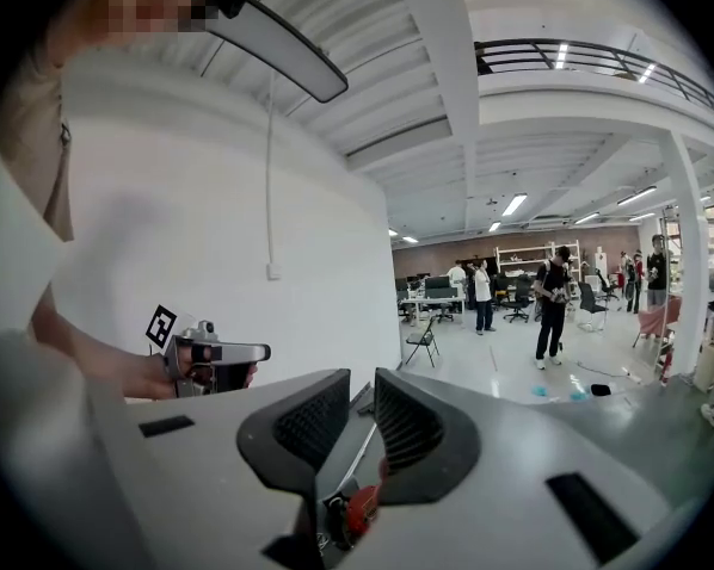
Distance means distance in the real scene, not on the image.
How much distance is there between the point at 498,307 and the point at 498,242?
218.8 cm

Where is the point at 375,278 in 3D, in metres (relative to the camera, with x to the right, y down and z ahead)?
(0.225, -0.080, 2.182)

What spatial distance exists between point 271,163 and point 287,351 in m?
1.26

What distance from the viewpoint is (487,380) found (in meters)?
1.93

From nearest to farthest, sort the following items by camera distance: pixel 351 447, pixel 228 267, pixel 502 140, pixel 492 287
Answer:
pixel 228 267
pixel 351 447
pixel 502 140
pixel 492 287

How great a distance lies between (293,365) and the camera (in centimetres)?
110.4

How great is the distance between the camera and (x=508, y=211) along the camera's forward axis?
8.873 ft

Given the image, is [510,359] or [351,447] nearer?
[351,447]

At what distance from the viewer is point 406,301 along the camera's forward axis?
15.132ft

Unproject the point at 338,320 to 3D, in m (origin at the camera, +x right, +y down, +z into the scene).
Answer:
(-0.161, 0.305, 1.539)

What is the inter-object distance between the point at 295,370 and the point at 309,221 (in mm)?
1088

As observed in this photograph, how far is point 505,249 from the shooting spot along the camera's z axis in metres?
4.65

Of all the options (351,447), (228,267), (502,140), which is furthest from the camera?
(502,140)

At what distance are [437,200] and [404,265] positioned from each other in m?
2.22

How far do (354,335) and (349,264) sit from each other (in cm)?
70.0

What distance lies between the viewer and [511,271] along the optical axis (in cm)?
486.5

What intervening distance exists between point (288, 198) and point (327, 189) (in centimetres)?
49.9

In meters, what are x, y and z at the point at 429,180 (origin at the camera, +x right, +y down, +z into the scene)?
(1.127, -1.647, 2.473)

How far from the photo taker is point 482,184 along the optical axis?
8.103 ft

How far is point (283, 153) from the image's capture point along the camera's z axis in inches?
43.76

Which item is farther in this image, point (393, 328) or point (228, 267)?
point (393, 328)

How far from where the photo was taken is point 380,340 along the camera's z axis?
2.18m

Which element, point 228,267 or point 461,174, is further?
point 461,174
